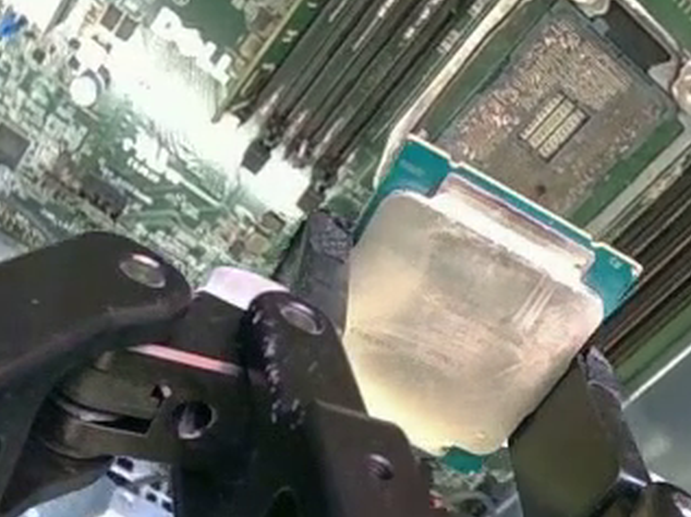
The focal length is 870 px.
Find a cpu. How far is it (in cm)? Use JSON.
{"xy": [465, 313], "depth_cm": 14.2}
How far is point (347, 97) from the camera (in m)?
0.26
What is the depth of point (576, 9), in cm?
24.8
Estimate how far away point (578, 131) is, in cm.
26.8
